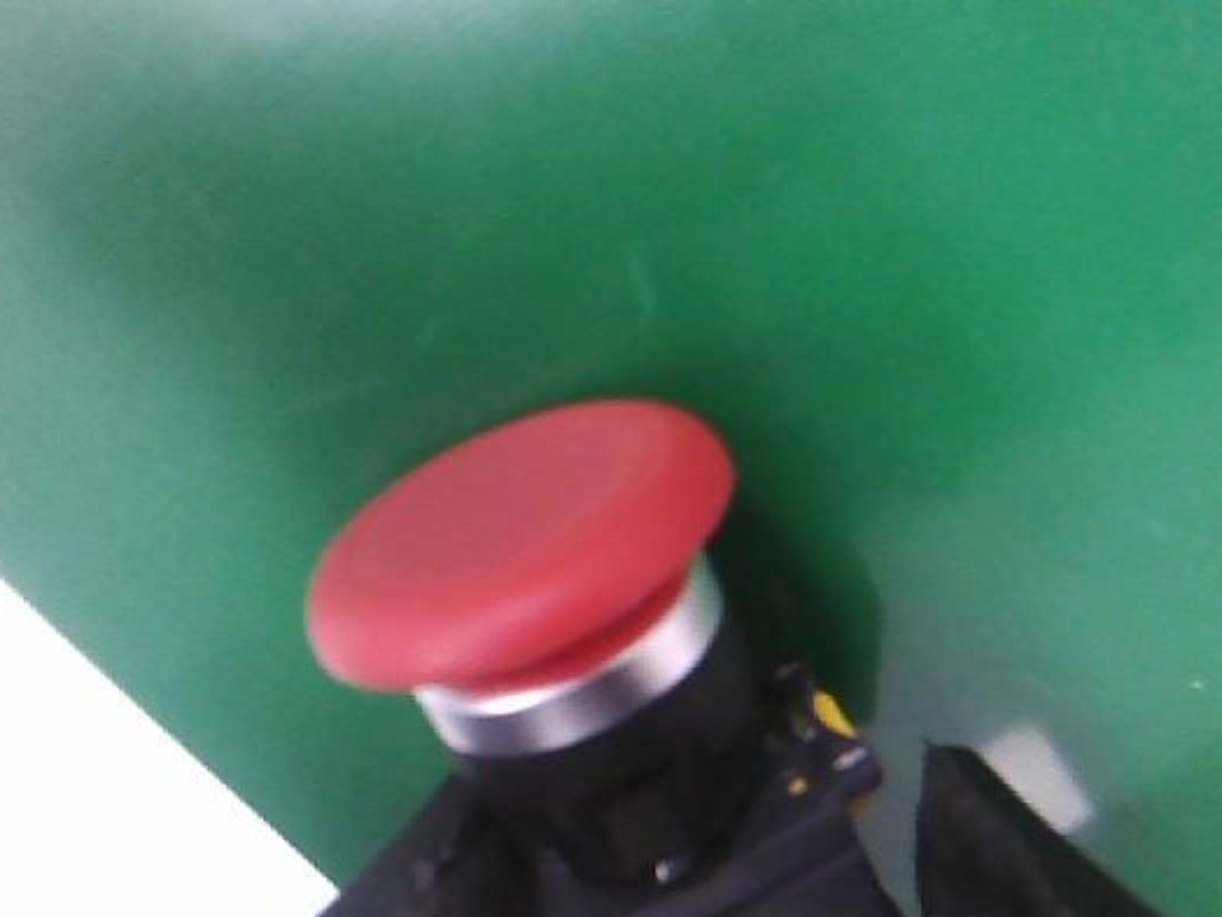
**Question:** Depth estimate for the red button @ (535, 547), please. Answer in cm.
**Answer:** 9.2 centimetres

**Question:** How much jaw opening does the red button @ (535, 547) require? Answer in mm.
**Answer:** 39 millimetres

